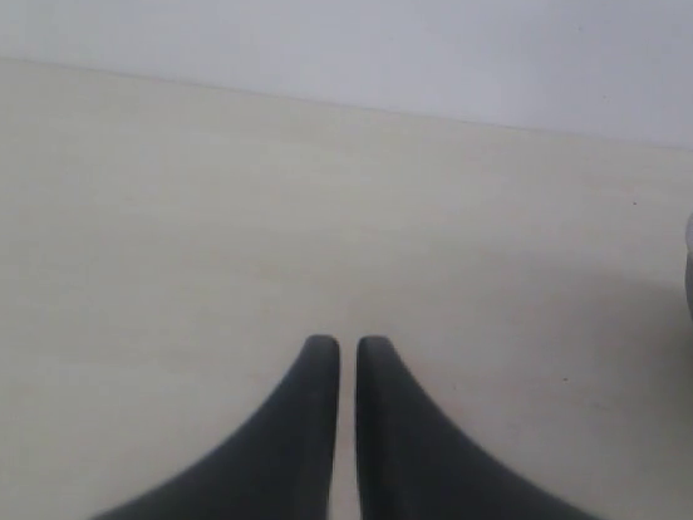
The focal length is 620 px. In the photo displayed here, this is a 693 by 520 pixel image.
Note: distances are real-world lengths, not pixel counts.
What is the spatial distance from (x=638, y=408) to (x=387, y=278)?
0.16m

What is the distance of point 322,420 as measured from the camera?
85 millimetres

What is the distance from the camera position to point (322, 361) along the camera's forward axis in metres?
0.10

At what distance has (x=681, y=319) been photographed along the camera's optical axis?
15.77 inches

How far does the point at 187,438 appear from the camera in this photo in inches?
11.64

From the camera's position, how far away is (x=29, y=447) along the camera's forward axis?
0.934 ft

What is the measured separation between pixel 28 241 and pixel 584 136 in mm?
511

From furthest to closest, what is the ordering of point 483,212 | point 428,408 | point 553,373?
point 483,212 > point 553,373 > point 428,408

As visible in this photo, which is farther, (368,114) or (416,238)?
(368,114)

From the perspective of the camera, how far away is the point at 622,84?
0.59 metres

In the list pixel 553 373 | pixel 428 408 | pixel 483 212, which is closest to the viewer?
pixel 428 408

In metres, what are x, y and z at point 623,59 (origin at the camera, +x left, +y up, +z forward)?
(-0.260, 0.188, 0.573)

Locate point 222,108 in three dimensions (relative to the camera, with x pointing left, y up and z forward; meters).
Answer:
(0.120, 0.147, 0.598)

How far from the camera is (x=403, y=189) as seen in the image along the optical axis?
0.51 m

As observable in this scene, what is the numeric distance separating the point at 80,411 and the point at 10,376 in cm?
4.5

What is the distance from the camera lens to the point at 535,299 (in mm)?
404

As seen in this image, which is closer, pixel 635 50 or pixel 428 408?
pixel 428 408

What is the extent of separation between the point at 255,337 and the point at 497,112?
1.274ft

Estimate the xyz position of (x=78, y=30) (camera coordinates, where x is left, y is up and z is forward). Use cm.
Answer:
(26.7, 22.9, 61.9)

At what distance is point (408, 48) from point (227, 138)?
7.74 inches

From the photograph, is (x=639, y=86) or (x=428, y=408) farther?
(x=639, y=86)

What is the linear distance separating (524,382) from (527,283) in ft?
0.31

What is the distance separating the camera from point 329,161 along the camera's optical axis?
1.749ft
